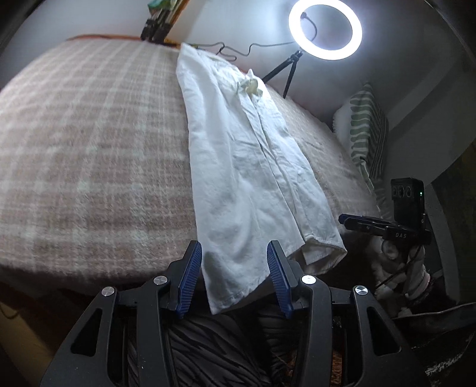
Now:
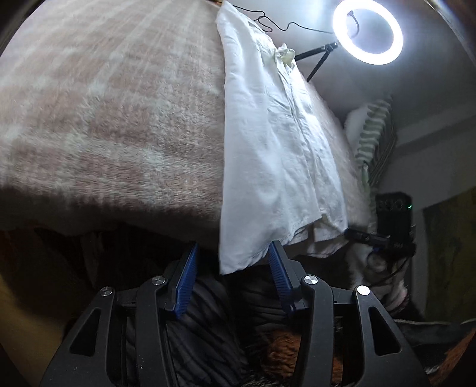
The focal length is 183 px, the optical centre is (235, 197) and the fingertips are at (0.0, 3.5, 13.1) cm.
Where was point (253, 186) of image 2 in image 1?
[221, 240]
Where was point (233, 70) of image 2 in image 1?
[194, 128]
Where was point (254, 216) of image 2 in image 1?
[227, 264]
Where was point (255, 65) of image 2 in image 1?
[216, 113]
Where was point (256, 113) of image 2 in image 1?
[219, 169]
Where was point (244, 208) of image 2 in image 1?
[218, 260]
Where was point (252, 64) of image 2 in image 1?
[214, 112]
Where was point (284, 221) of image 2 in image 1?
[256, 262]
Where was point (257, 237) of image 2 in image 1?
[233, 282]
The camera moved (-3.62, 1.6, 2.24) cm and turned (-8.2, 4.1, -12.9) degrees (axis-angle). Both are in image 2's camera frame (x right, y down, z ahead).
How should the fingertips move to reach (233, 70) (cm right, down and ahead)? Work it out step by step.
In image 1: (194, 128)
Lens distortion: large, but it has little effect on this depth
Corrected for the turn = (194, 128) rotated by (8.2, -4.1, 12.9) degrees = (198, 85)
Shift in x = 198 - 233 = -35 px
Pixels from centre = 198 - 235 = -37 px
Depth = (focal length * move right - pixels from centre * move ahead) / shift = (183 * (-3.62) - (-37) * 2.24) / (-35) = (-662.46 - (-82.88)) / (-35) = -579.58 / (-35) = 16.6 cm
Right of the camera ≈ -0.2 cm
Down from the camera ≈ -14.0 cm
Offset = (right, down, depth) - fingertips = (-0.2, -14.0, 16.6) - (0.0, 3.5, 13.1) = (-0.2, -17.5, 3.5) cm
Would closing now pinch that exact spot? no
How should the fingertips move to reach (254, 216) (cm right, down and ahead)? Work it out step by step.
In image 1: (227, 264)
Lens distortion: small
Corrected for the turn = (227, 264) rotated by (8.2, -4.1, 12.9) degrees = (203, 231)
Shift in x = 203 - 254 = -51 px
Pixels from centre = 203 - 235 = -32 px
Depth = (focal length * move right - pixels from centre * move ahead) / shift = (183 * (-3.62) - (-32) * 2.24) / (-51) = (-662.46 - (-71.68)) / (-51) = -590.78 / (-51) = 11.6 cm
Right of the camera = (x - centre x) * depth / focal length = (254 - 235) * 11.6 / 183 = 1.2 cm
Down from the camera = (y - centre y) * depth / focal length = (216 - 197) * 11.6 / 183 = 1.2 cm
Offset = (right, down, depth) - fingertips = (1.2, 1.2, 11.6) - (0.0, 3.5, 13.1) = (1.2, -2.3, -1.5) cm
Would closing now pinch that exact spot? no
